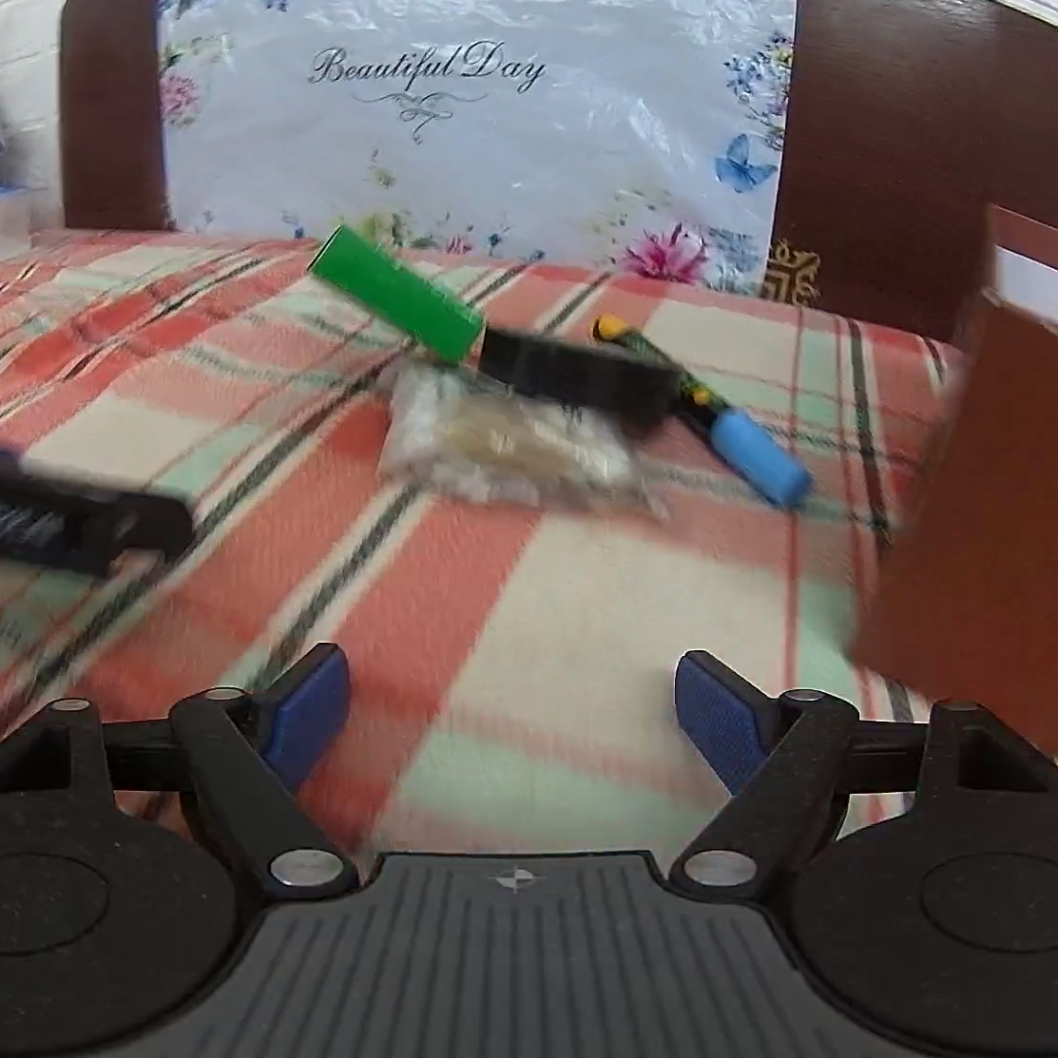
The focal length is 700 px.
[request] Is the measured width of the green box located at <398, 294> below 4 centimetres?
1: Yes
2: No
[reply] 1
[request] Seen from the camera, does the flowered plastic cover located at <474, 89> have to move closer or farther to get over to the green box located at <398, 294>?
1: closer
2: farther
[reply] 1
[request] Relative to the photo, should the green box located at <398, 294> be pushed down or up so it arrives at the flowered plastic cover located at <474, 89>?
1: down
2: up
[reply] 2
